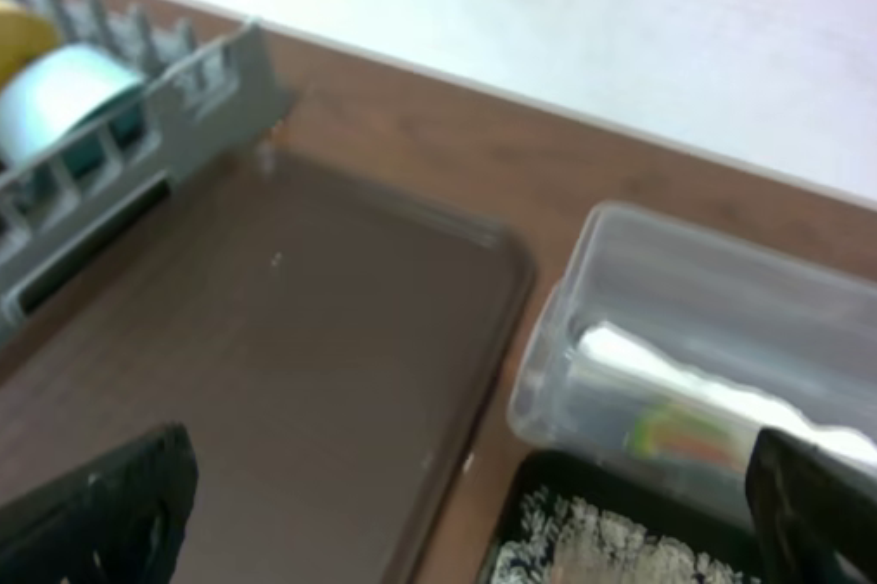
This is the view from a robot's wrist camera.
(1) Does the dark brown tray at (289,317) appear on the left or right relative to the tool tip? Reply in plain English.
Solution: Relative to the end effector, the dark brown tray at (289,317) falls on the left.
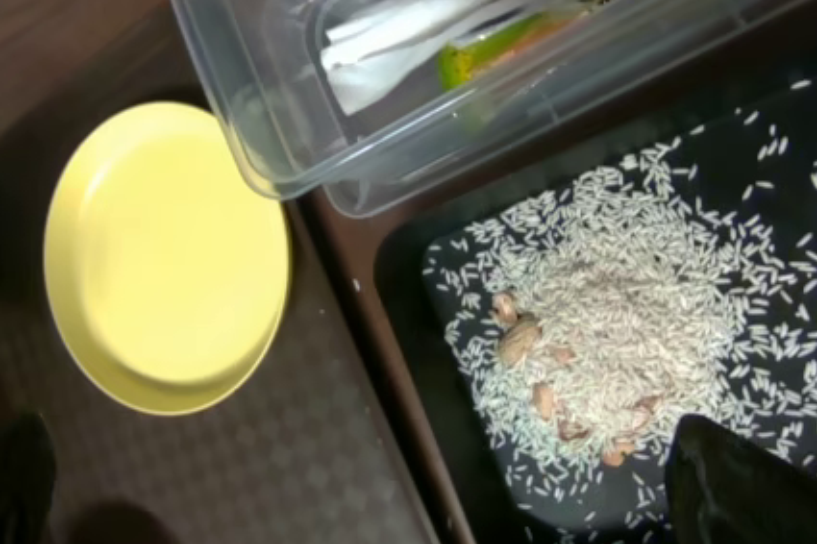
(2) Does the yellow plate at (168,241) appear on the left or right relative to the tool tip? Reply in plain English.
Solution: Relative to the end effector, the yellow plate at (168,241) falls on the left.
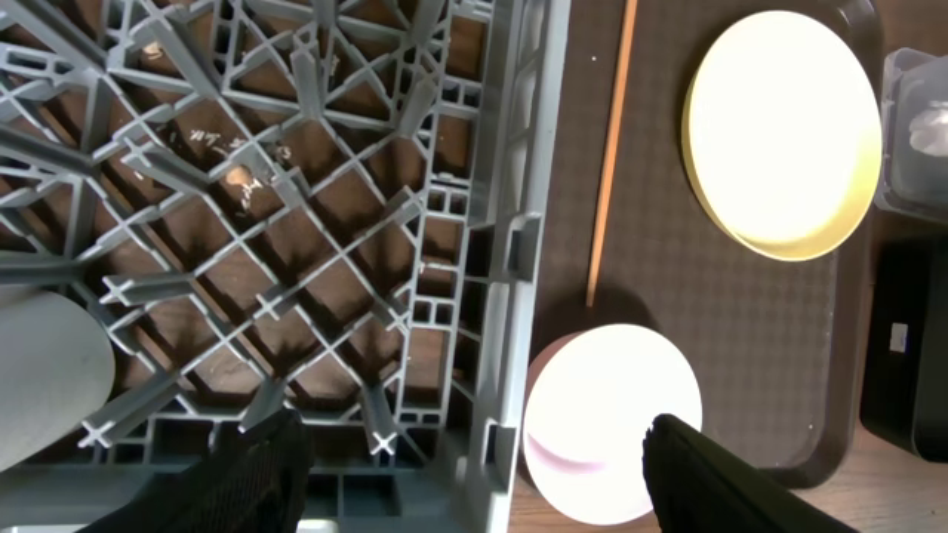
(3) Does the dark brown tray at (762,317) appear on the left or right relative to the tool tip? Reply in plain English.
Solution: Relative to the end effector, the dark brown tray at (762,317) falls on the right.
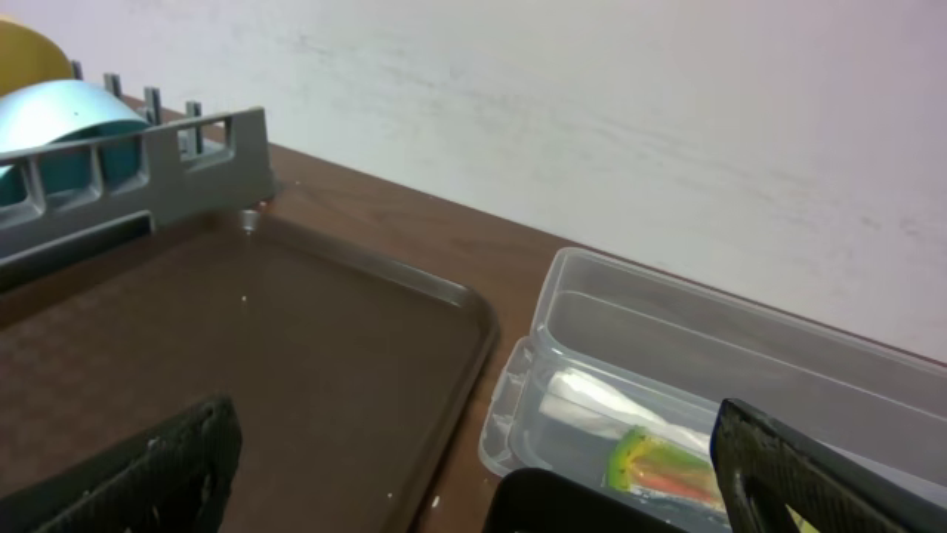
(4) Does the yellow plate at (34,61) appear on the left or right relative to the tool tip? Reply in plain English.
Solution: Relative to the end effector, the yellow plate at (34,61) falls on the left.
